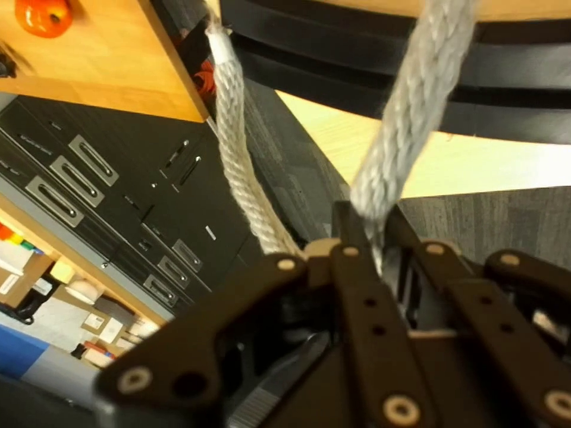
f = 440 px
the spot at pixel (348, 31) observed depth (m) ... 0.25
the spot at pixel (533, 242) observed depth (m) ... 1.69
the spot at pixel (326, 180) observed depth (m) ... 1.87
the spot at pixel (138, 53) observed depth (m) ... 0.73
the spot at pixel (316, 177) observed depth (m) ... 1.90
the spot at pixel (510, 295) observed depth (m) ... 0.11
